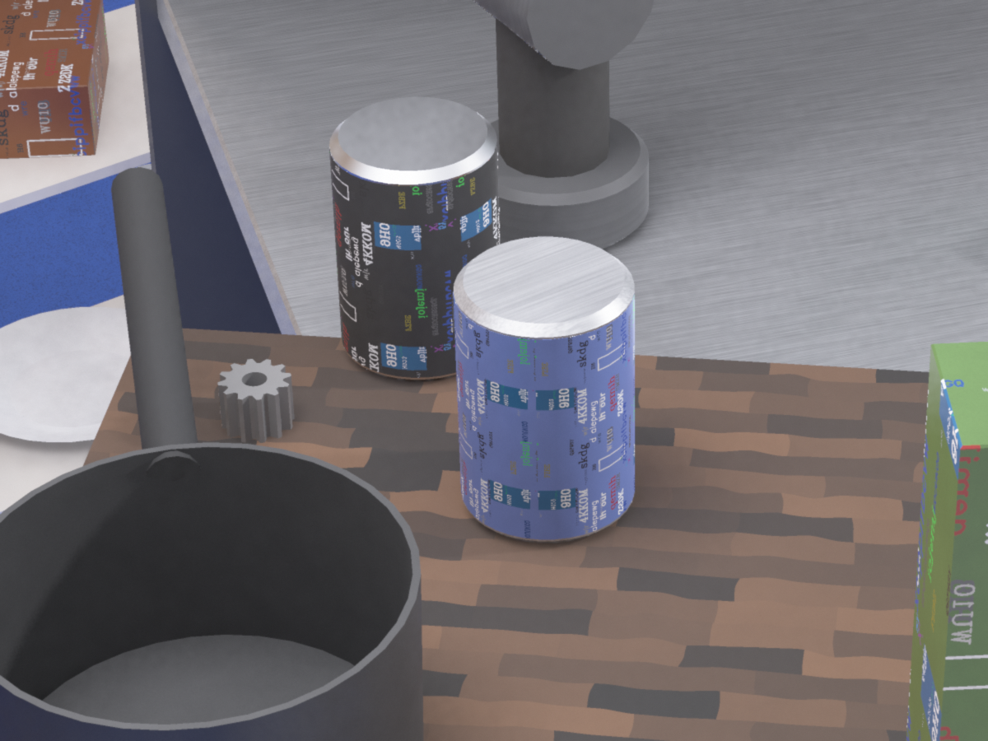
What's the distance to the can at (546, 388) from the camera position?
A) 1.94 m
B) 1.26 m
B
Would you say the gear at (256, 400) lies more than 2.6 m from where the camera is?
A) No
B) Yes
A
Which sits further from the lens, the spot at pixel (267, 31) or the spot at pixel (123, 198)?
A) the spot at pixel (267, 31)
B) the spot at pixel (123, 198)
A
